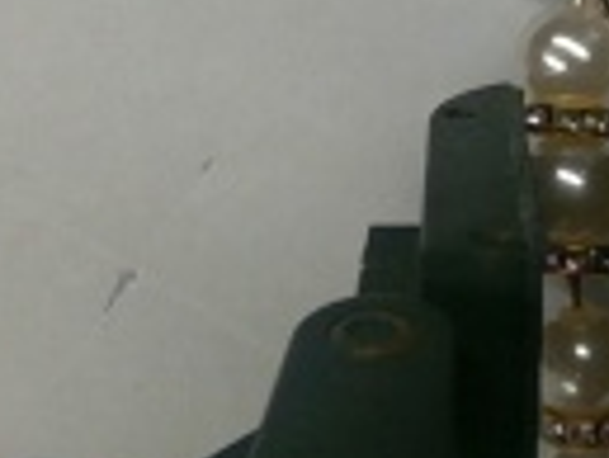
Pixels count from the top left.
The distance between the lens and the spot at pixel 545,186 is nine centimetres.
Seen from the camera, the spot at pixel 125,271 lies at a depth of fourteen centimetres.
Along the camera's viewing axis, the spot at pixel 601,361 is nine centimetres out.
The distance between the lens and the spot at pixel 370,101 is thirteen centimetres.
